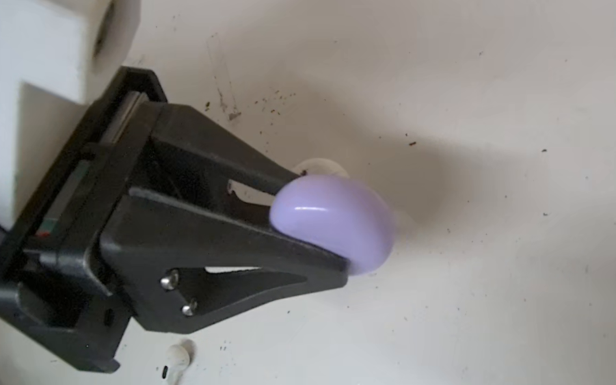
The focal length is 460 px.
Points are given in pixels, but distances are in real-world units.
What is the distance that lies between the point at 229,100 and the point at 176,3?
0.135 meters

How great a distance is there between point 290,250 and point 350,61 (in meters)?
0.174

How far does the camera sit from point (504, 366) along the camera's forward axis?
7.60 inches

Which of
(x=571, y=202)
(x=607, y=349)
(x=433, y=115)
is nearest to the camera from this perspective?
(x=607, y=349)

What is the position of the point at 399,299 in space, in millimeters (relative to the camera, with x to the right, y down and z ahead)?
(50, 53, 238)

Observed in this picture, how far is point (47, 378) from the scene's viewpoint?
403 millimetres

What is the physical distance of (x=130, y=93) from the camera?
0.219 meters

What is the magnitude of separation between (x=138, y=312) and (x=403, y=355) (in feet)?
0.392

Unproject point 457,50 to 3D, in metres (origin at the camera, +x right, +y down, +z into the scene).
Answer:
(0.089, -0.078, 0.265)

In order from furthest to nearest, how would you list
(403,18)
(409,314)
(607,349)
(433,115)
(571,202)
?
(403,18) > (433,115) > (409,314) > (571,202) > (607,349)

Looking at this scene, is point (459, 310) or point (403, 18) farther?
point (403, 18)

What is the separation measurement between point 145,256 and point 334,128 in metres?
0.163

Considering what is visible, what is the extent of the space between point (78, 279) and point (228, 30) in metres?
0.277

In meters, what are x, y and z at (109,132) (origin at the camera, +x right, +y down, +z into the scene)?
(-0.071, -0.020, 0.204)

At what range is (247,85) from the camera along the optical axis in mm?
371

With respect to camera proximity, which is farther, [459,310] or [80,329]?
[459,310]

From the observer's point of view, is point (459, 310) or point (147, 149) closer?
point (147, 149)

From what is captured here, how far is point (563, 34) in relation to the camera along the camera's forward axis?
8.92 inches

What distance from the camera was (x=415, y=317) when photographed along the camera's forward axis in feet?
0.753

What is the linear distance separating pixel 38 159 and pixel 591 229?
0.212 m

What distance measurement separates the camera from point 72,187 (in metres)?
0.184

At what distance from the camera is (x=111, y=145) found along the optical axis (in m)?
0.194

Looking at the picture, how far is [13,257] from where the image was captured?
0.556 ft
